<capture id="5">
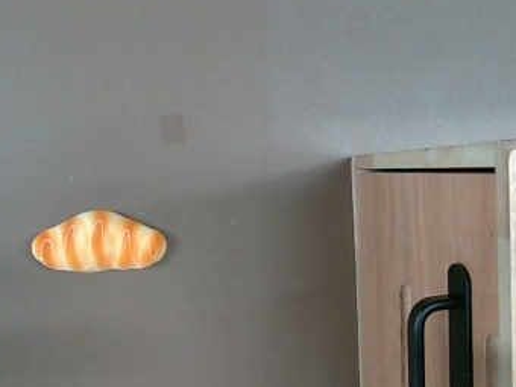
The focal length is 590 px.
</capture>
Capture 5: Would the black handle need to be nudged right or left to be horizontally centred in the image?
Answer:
left
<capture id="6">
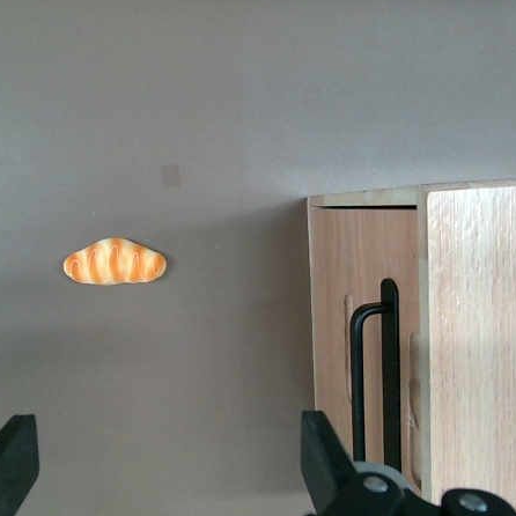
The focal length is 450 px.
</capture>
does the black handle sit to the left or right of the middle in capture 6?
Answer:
right
